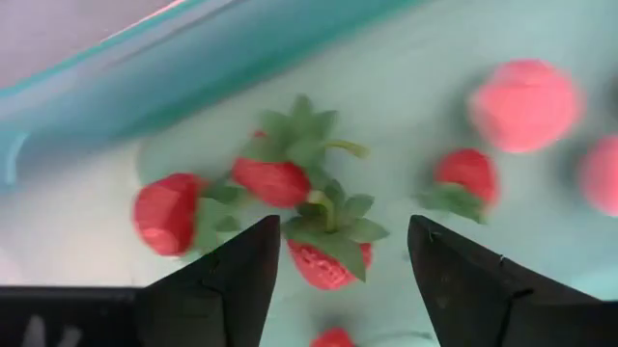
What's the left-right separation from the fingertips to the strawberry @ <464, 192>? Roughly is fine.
Just about 2 inches right.

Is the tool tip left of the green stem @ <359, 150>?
Yes.

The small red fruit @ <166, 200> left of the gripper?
Yes.

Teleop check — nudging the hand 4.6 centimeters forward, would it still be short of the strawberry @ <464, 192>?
No.

